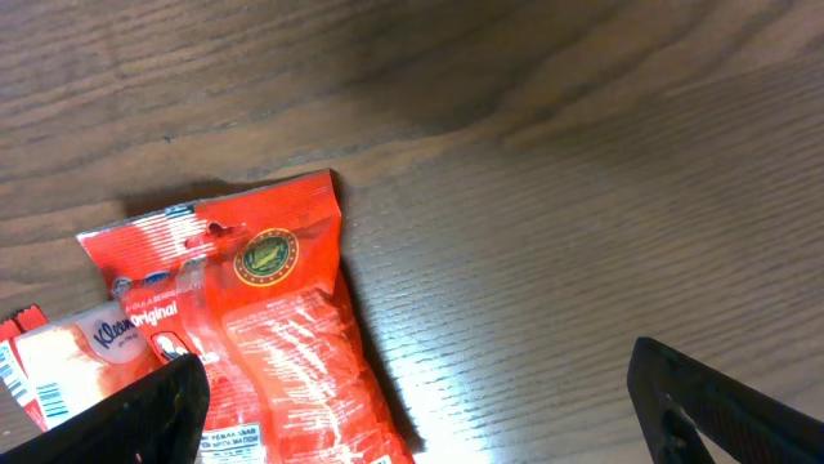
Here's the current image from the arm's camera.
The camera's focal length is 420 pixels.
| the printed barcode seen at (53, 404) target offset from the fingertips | left by 13.8 centimeters, down by 5.7 centimeters, forward by 4.5 centimeters |
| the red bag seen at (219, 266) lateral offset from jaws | left by 8.3 centimeters |
